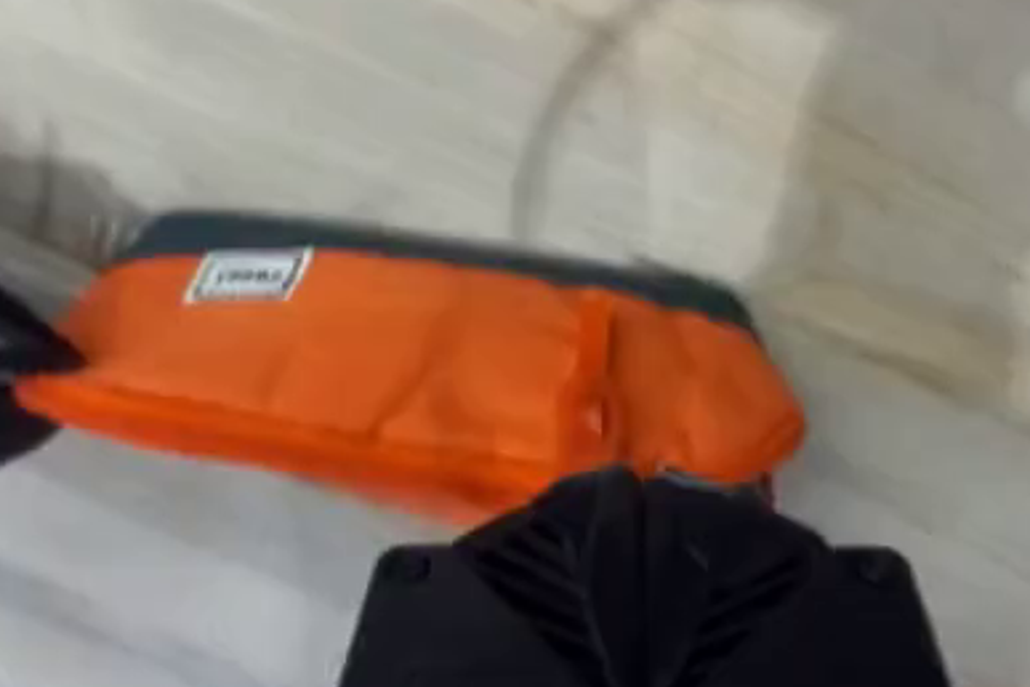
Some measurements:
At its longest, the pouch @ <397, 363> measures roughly 221 mm.
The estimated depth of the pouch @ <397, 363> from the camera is 269 mm.
